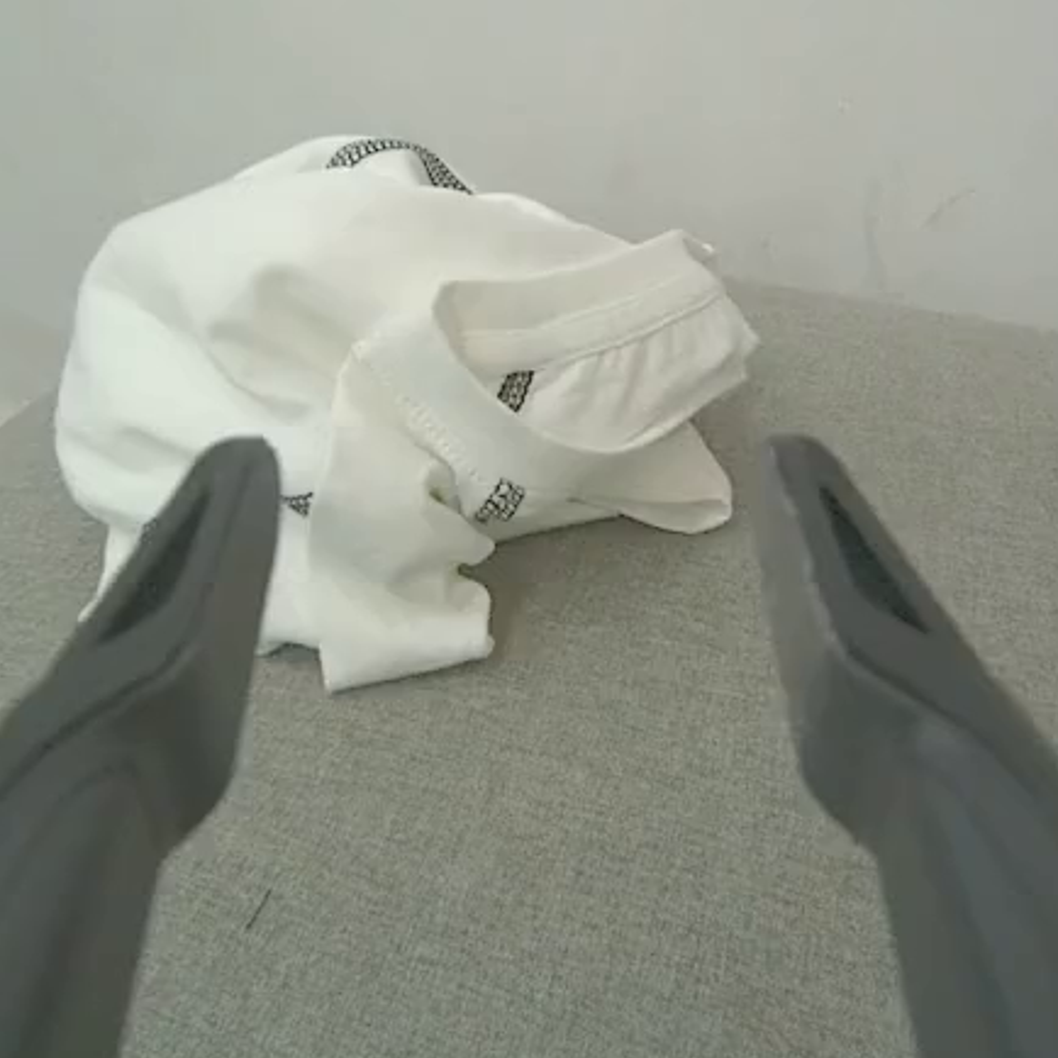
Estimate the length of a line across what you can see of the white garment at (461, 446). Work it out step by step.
Physical span ≈ 18.7 cm
Edges: (77, 323), (711, 527)
Span in pixels = √((711 - 77)² + (527 - 323)²) = 666 px
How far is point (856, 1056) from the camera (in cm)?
21.8
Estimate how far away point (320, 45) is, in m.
0.732
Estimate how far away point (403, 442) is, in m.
0.287
